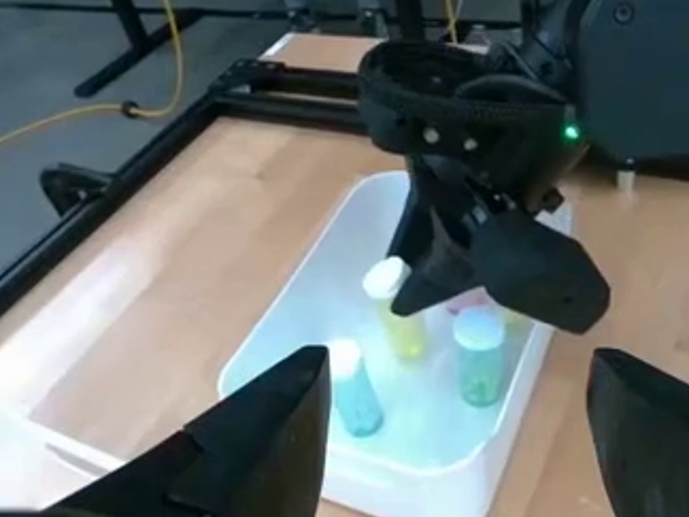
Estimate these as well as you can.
[request] How far from the camera would you say the pale yellow bottle is? A rough figure will do.
[reply] 395 millimetres.
[request] How far from the camera would you say the white cap at column 481, row 328 is? A rough figure will do.
[reply] 365 millimetres.
[request] Relative to my fingertips, how far to the side is the white cap at column 481, row 328? A rough figure will do.
[reply] 35 millimetres to the right.
[request] how far left-right is the pale yellow bottle relative to the hand
A rough figure will do.
[reply] 19 millimetres to the left.
